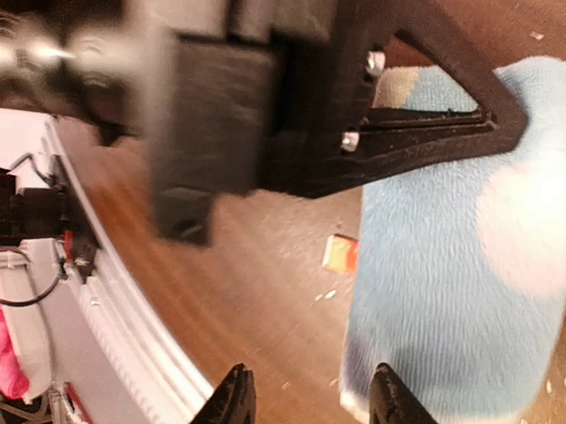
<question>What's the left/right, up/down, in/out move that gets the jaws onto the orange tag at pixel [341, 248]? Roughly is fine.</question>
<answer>Right 2 cm, up 1 cm and forward 7 cm</answer>
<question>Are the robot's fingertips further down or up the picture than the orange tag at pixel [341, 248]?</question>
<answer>Down</answer>
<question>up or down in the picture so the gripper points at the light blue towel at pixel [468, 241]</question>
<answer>Up</answer>
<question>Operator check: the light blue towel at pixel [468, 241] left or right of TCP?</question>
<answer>Right</answer>
